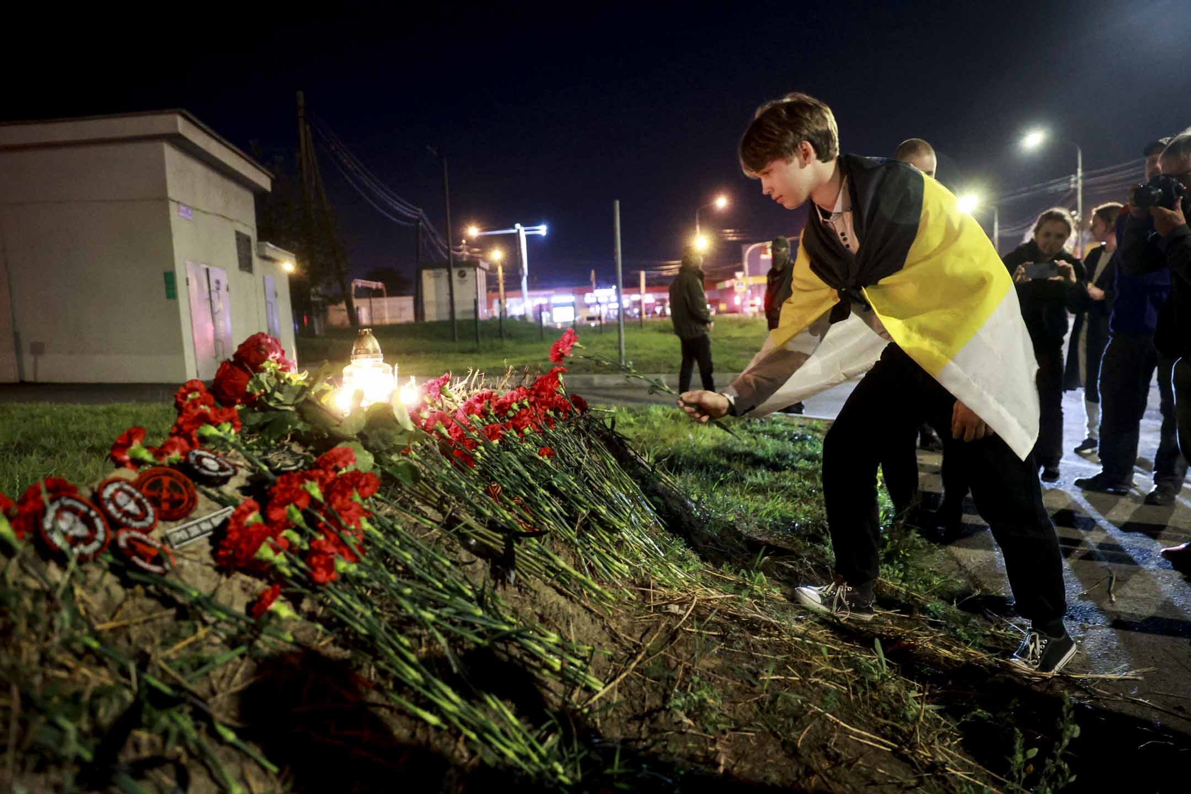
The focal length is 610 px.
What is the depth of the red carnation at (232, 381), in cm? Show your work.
Endpoints: (230, 360), (230, 406)
True size: about 14.9 cm
Size in pixels = 406 - 360 = 46 px
Depth = focal length * true size / size in pixels = 610 * 14.9 / 46 = 197.6 cm
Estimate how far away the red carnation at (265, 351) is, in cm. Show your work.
Endpoints: (233, 363), (292, 363)
True size: about 19.7 cm
Size in pixels = 292 - 233 = 59 px
Depth = focal length * true size / size in pixels = 610 * 19.7 / 59 = 203.7 cm
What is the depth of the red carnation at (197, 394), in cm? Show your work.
Endpoints: (174, 404), (213, 396)
True size: about 12.1 cm
Size in pixels = sqrt((213 - 174)^2 + (404 - 396)^2) = 40 px
Depth = focal length * true size / size in pixels = 610 * 12.1 / 40 = 184.5 cm
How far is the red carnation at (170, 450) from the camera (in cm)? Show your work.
Endpoints: (158, 462), (186, 439)
True size: about 9.5 cm
Size in pixels = sqrt((186 - 158)^2 + (462 - 439)^2) = 36 px
Depth = focal length * true size / size in pixels = 610 * 9.5 / 36 = 161.0 cm
